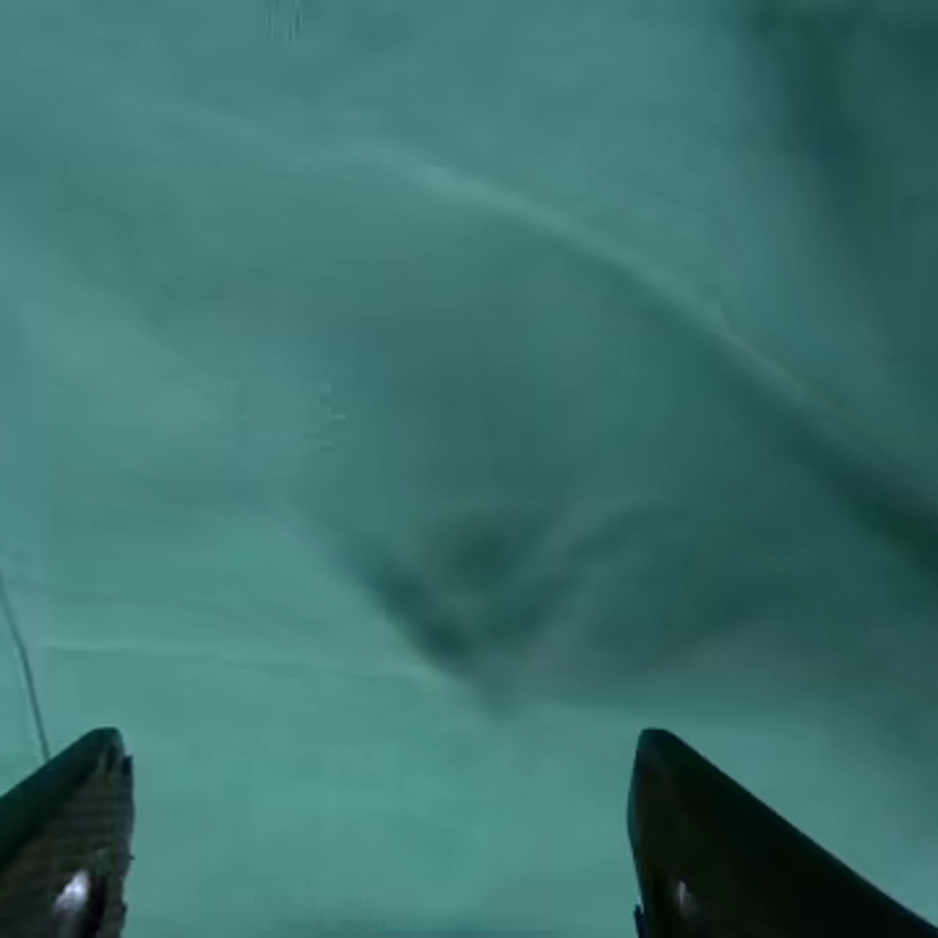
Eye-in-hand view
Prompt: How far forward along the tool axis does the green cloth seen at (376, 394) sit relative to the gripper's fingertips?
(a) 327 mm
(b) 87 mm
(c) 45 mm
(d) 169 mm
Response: c

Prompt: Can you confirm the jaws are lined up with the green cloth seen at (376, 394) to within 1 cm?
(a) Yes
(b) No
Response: b

